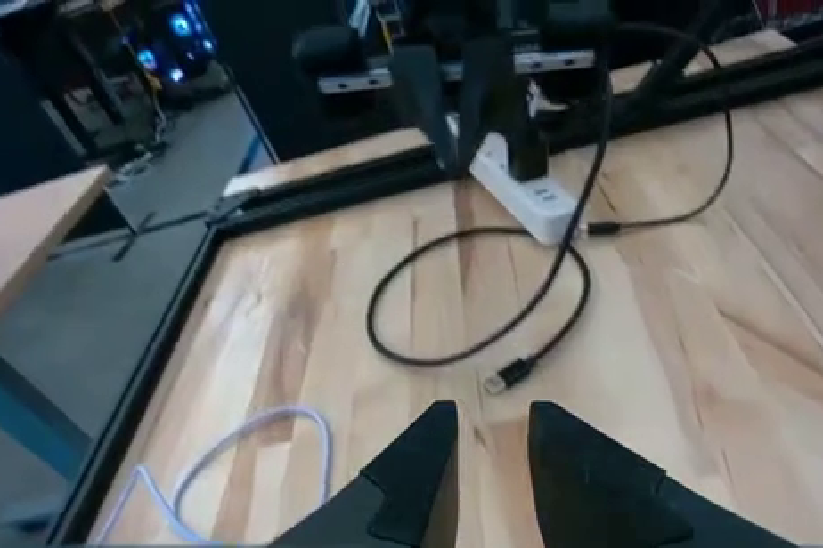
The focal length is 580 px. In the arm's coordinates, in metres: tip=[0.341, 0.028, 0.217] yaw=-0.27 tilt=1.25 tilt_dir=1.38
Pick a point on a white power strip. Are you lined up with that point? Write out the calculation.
White power strip: pixel (537, 198)
Going straight down, the gripper lands: below the picture
Offset right in the picture ~ 0.034 m
Offset up in the picture ~ 0.408 m
Picture right, in the arm's axes = (cos(yaw), sin(yaw)) = (cos(-0.27), sin(-0.27)) = (0.964, -0.267)
Picture up, in the arm's axes = (-sin(yaw), cos(yaw)) = (0.267, 0.964)
Move = offset right * picture right + offset up * picture up = 0.034 * (0.964, -0.267) + 0.408 * (0.267, 0.964) = (0.142, 0.384) m
Goal = tip + move = (0.341, 0.028) + (0.142, 0.384) = (0.483, 0.412) m
Distance to move = sqrt(0.142**2 + 0.384**2) = 0.409 m
Lined up (within 0.02 m)? 0.409 >= 0.02, so no
